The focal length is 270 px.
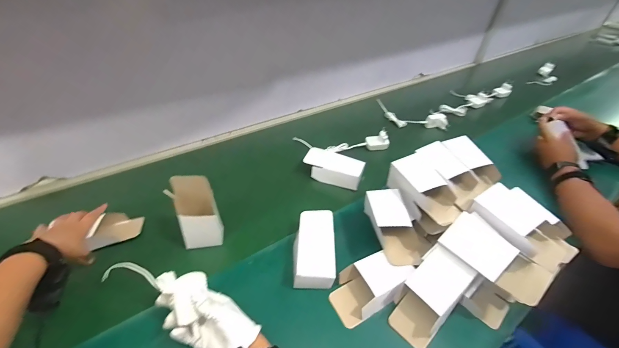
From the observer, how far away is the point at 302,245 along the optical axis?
48.0 cm

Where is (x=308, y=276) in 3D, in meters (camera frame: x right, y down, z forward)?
(-0.002, 0.167, 0.439)

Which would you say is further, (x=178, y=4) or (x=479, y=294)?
(x=178, y=4)

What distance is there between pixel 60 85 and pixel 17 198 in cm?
27.8

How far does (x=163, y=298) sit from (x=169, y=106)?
47.3 cm

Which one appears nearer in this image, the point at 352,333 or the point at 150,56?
the point at 352,333

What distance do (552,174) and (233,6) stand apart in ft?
2.888

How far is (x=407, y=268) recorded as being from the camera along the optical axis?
0.445 m

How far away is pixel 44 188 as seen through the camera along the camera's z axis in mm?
632

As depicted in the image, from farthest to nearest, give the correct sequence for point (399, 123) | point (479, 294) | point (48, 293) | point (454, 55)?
point (454, 55) > point (399, 123) > point (479, 294) > point (48, 293)

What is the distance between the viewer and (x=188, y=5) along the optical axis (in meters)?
0.562

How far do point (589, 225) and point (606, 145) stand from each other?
14.90 inches

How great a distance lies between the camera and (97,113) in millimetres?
622

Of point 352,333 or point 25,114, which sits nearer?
point 352,333

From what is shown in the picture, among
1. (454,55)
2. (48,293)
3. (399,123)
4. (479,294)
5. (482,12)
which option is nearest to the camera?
(48,293)

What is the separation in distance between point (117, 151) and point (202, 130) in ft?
0.686

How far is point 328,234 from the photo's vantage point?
0.502 metres

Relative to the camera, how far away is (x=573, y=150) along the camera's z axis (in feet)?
2.249

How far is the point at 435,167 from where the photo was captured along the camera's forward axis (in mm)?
522

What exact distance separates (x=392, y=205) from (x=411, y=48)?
1033 mm

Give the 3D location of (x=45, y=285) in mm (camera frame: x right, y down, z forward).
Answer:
(-361, 152, 369)

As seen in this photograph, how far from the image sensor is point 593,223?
551 mm

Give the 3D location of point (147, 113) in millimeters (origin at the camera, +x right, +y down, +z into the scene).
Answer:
(-391, -147, 653)
